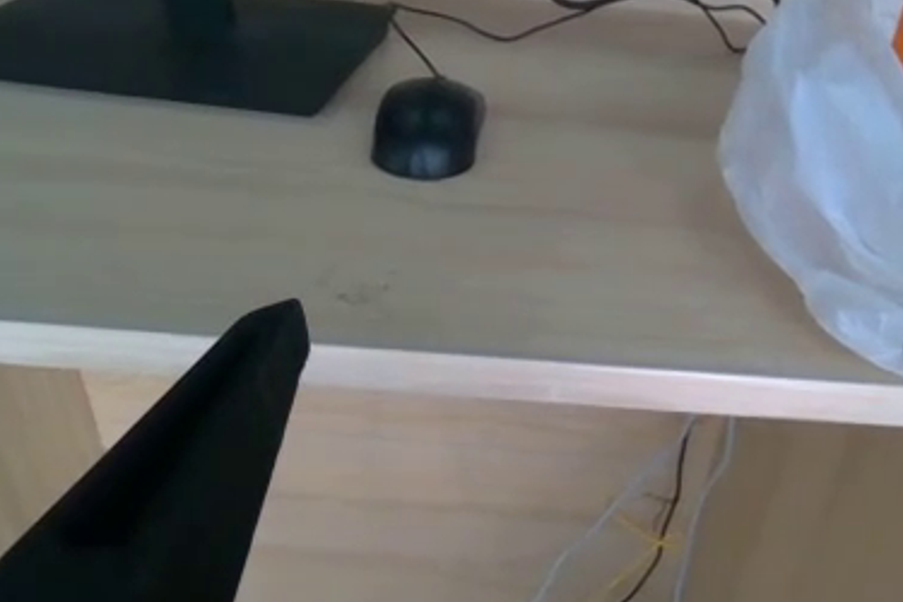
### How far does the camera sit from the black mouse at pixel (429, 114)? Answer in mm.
The black mouse at pixel (429, 114) sits about 372 millimeters away.

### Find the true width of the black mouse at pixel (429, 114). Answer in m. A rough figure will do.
roughly 0.05 meters

